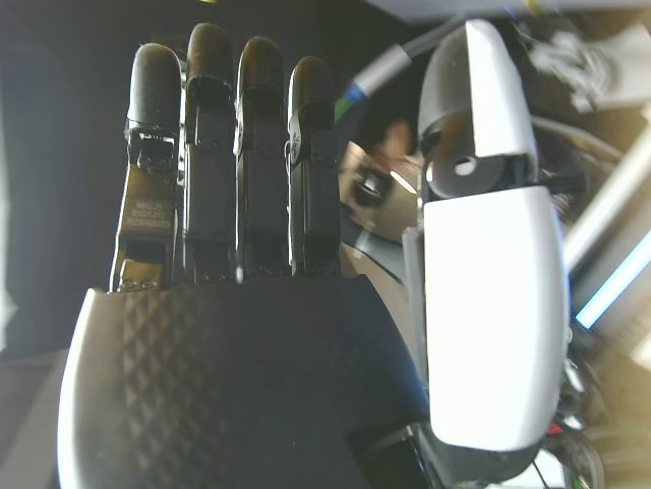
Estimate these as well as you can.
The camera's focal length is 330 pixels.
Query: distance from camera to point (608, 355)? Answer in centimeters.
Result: 39.8
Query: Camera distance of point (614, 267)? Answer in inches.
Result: 16.3
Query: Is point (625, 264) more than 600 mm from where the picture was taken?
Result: no
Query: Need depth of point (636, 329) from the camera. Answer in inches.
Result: 15.1
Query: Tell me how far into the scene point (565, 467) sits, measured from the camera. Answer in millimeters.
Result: 368
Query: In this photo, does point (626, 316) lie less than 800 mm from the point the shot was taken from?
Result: yes
